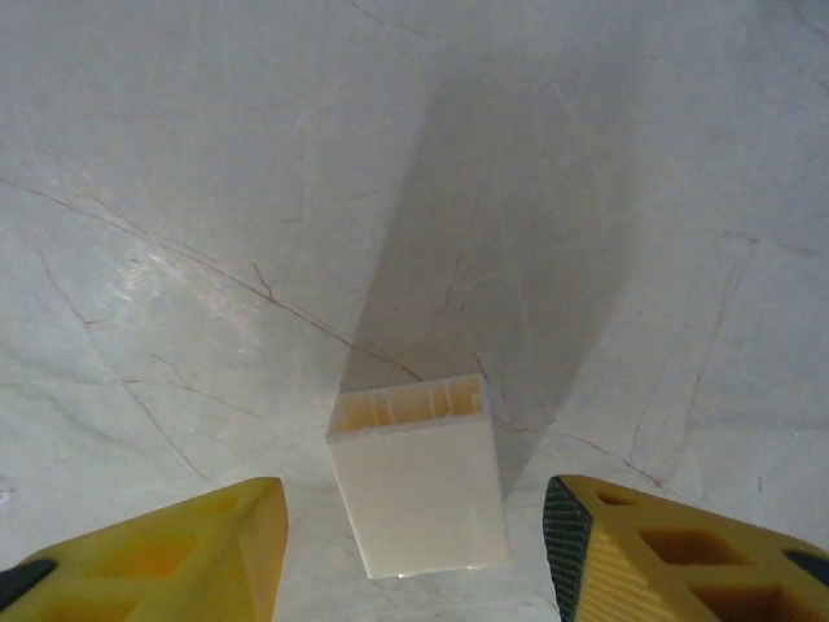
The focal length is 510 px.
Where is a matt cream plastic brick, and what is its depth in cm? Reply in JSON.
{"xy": [421, 499], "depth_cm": 10.0}
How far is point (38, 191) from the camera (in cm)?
9.3
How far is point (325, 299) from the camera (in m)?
0.101
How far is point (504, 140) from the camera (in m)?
0.088
